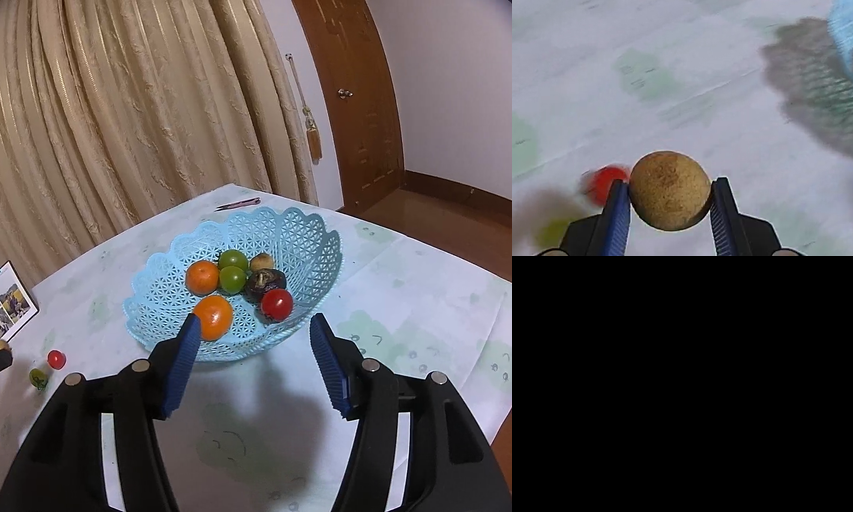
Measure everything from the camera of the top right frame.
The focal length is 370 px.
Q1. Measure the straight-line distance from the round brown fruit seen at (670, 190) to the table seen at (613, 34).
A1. 269 millimetres

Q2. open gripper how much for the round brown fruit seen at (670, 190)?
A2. 26 millimetres

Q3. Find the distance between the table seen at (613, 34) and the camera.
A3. 359 millimetres

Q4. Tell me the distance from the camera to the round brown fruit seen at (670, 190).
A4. 111 millimetres

